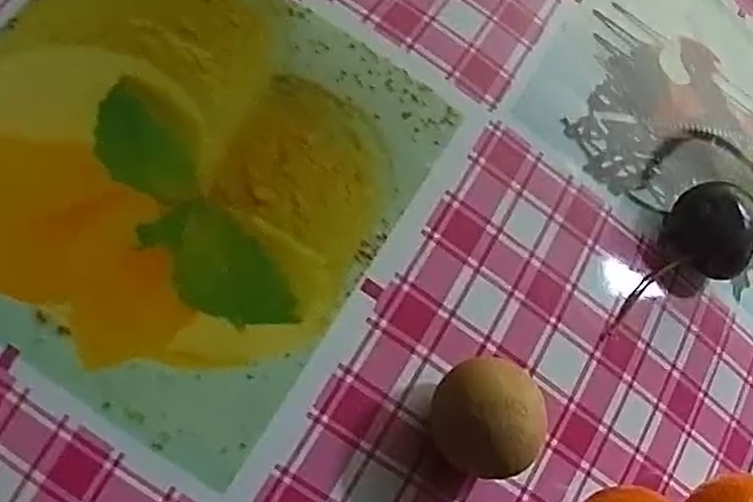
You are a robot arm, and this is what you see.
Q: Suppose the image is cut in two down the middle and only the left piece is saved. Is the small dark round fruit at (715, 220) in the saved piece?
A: no
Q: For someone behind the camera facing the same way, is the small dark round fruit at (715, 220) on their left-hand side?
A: no
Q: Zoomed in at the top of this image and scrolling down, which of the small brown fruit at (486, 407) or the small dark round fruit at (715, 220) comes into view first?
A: the small dark round fruit
